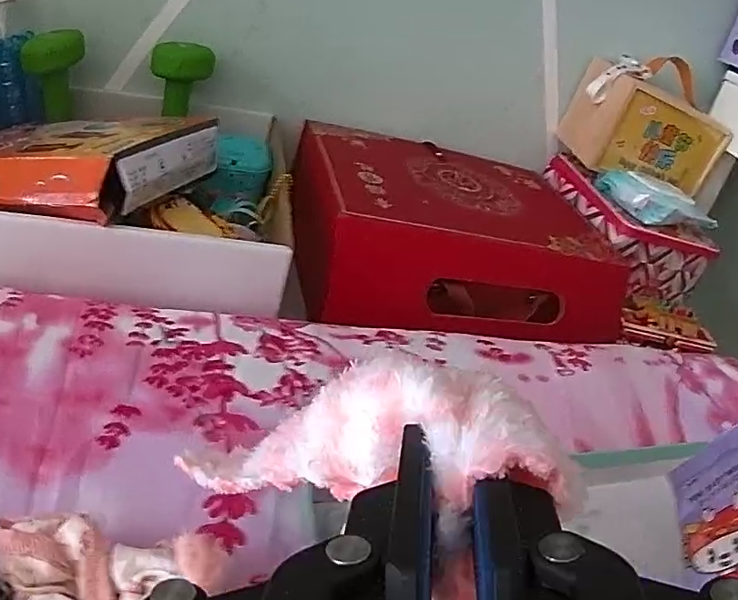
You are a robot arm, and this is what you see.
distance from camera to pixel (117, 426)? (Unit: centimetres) 27.1
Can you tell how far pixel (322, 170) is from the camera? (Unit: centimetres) 53.0
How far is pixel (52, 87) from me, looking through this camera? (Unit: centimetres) 50.4
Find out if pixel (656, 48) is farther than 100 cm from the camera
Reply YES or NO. NO
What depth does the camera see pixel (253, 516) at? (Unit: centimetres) 25.4
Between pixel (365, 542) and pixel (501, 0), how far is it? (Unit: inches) 27.0
